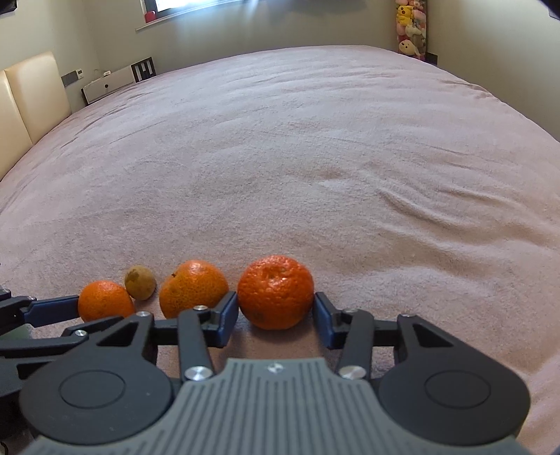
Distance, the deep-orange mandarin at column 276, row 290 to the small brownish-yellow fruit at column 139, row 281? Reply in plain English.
The real-world distance between the deep-orange mandarin at column 276, row 290 and the small brownish-yellow fruit at column 139, row 281 is approximately 12cm.
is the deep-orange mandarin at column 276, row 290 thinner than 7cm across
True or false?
true
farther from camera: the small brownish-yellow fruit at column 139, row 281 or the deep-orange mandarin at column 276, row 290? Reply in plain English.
Ranking the small brownish-yellow fruit at column 139, row 281 and the deep-orange mandarin at column 276, row 290 by depth, the farther comes out as the small brownish-yellow fruit.
